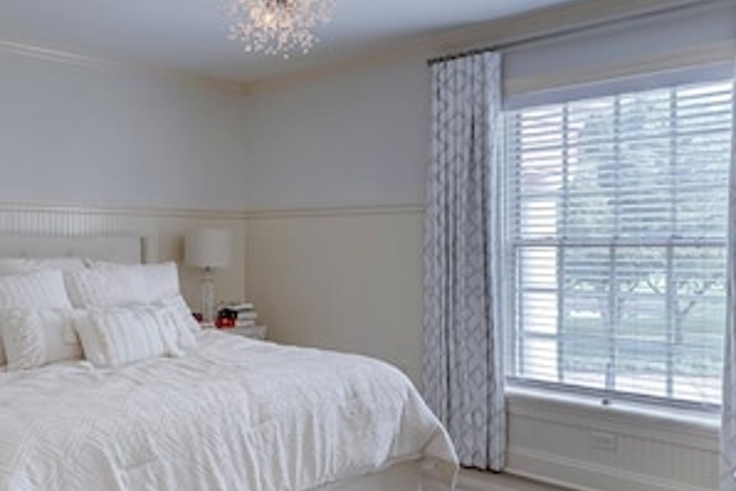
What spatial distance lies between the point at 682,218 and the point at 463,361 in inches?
51.9

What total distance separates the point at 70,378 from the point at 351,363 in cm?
116

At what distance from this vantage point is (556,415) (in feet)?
13.2

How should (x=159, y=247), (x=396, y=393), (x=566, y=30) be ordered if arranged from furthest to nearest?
1. (x=159, y=247)
2. (x=566, y=30)
3. (x=396, y=393)

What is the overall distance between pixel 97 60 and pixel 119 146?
56cm

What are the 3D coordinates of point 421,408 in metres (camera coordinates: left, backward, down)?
(-0.21, -3.14, 0.70)

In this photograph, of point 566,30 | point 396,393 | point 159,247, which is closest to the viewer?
point 396,393

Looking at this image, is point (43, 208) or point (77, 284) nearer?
point (77, 284)

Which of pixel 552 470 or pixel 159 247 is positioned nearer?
pixel 552 470

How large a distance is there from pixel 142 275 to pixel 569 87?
2.45 metres

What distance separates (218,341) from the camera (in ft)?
11.8

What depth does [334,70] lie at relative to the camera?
4.90 metres

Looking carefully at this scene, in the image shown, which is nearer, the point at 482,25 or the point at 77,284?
the point at 77,284

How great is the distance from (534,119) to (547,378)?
143 cm

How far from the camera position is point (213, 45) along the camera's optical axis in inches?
169

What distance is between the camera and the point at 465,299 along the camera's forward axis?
4.18 meters

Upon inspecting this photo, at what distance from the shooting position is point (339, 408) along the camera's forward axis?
2.78 meters

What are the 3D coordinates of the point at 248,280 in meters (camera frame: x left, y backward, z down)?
(0.94, -5.41, 0.27)

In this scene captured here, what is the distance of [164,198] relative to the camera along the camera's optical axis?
4836 millimetres

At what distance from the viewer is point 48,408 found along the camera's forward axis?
2.05 metres

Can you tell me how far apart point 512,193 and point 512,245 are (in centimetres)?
29

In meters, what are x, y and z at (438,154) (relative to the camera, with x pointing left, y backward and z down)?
(-0.37, -4.32, -0.52)

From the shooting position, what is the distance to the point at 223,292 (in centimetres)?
528
